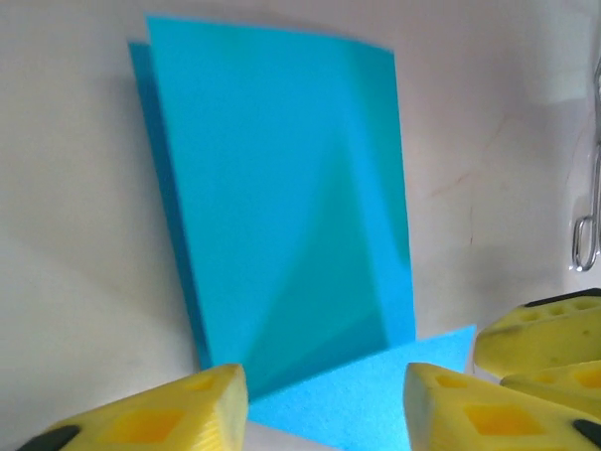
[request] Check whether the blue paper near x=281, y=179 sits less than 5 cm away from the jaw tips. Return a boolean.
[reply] false
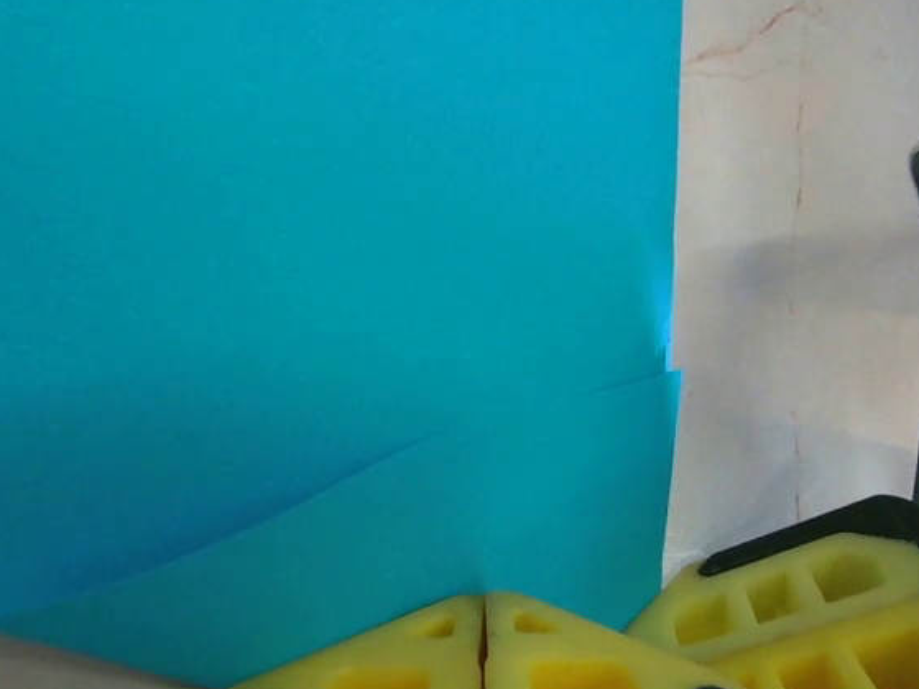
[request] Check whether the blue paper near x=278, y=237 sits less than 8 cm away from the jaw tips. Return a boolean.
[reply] true
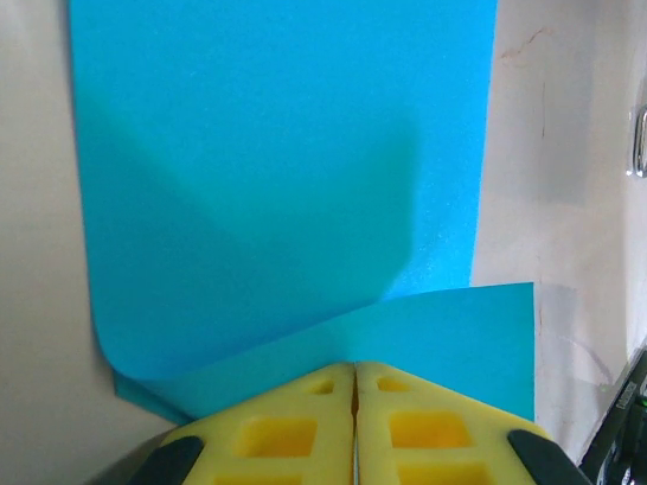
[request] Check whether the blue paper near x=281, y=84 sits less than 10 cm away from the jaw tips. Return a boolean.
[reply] true
